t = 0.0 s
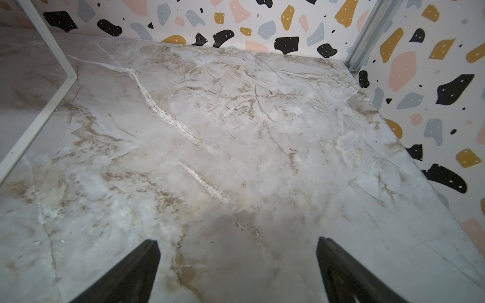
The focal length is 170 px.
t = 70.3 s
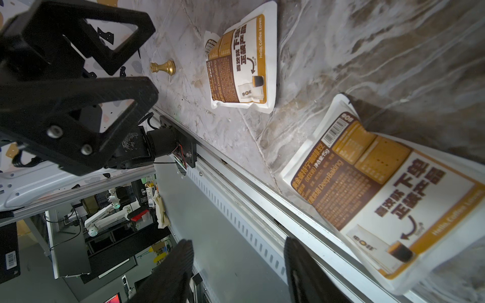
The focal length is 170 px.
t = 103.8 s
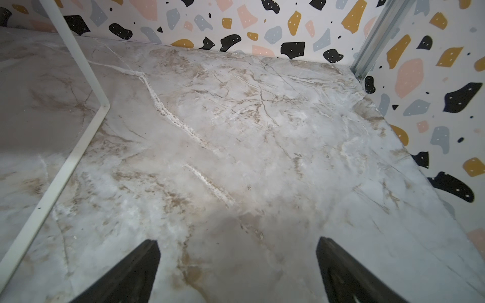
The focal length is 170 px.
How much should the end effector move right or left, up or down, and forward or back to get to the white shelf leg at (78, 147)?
The displacement from the fingertips to the white shelf leg at (78, 147) in the end-effector frame is 7.2 in to the left, 0.2 in up and 4.3 in forward.

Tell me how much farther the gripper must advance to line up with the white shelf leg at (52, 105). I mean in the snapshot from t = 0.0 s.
The forward offset of the white shelf leg at (52, 105) from the gripper's fingertips along the approach axis is 6.1 in.

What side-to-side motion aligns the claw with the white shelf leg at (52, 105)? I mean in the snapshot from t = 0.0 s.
Lining my fingers up with the white shelf leg at (52, 105) takes a sideways move of 9.6 in to the left.

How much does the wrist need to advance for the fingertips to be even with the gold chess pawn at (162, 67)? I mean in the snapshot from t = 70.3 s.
For the fingertips to be even with the gold chess pawn at (162, 67), the arm must advance 12.9 in.

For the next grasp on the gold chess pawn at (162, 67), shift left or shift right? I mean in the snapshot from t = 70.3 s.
In the photo, the gold chess pawn at (162, 67) is found to the left of the gripper.

